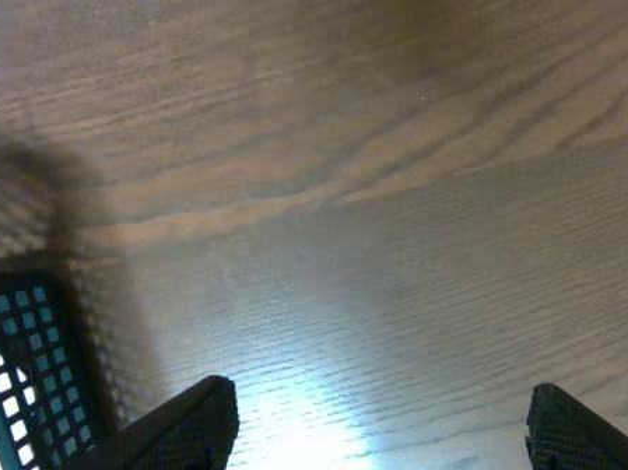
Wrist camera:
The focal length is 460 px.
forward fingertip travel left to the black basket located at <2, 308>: 4.7 in
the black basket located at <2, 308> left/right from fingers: 7.5 in left
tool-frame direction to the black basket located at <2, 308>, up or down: down
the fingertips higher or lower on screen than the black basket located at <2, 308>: lower
